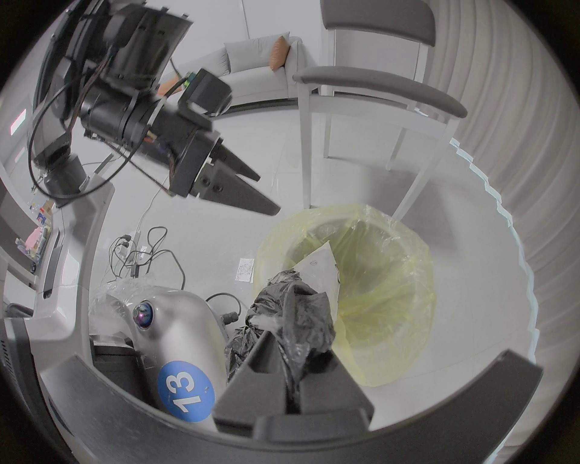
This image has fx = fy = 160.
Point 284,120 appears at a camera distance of 111.7cm.
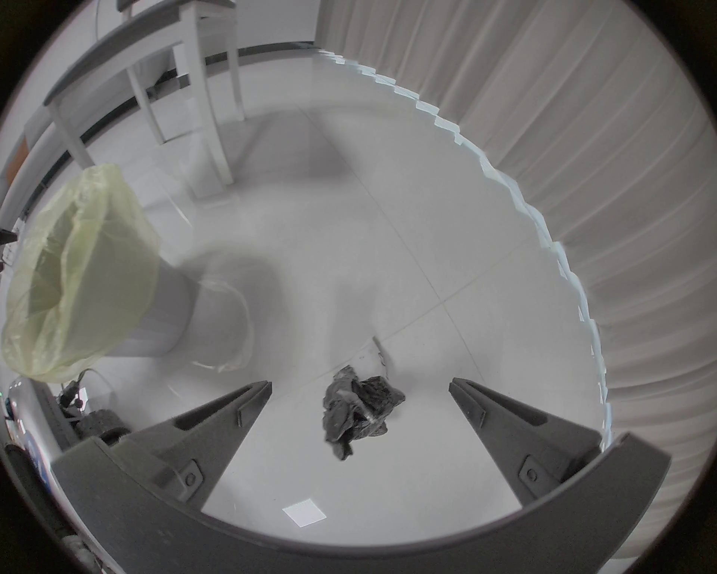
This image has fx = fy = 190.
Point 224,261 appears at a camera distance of 33.9cm.
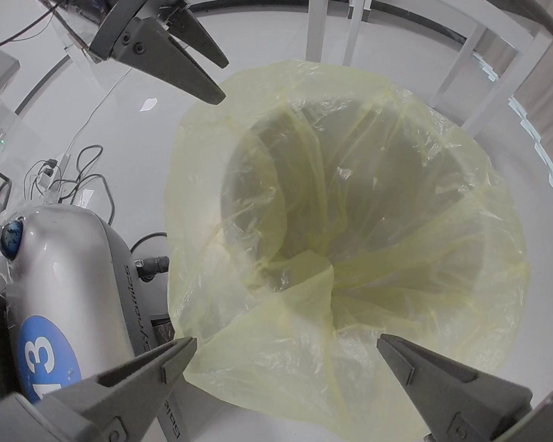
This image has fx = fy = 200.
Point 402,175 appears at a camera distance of 19.1cm.
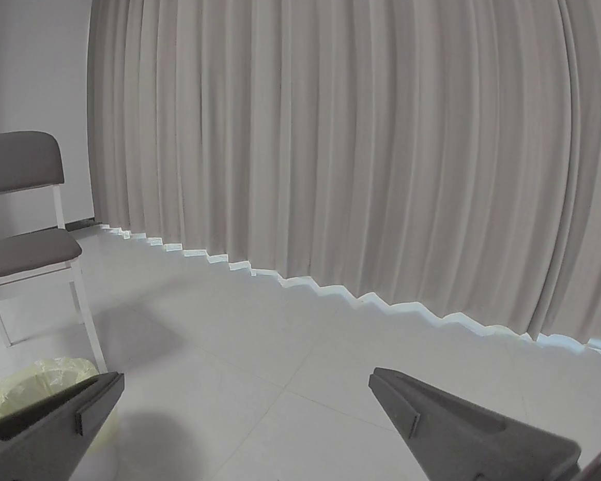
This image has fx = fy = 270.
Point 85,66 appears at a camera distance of 179.2cm.
